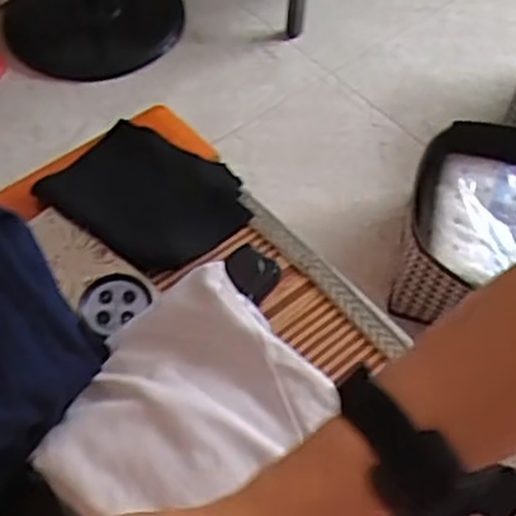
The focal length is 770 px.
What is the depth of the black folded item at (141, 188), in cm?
78.4
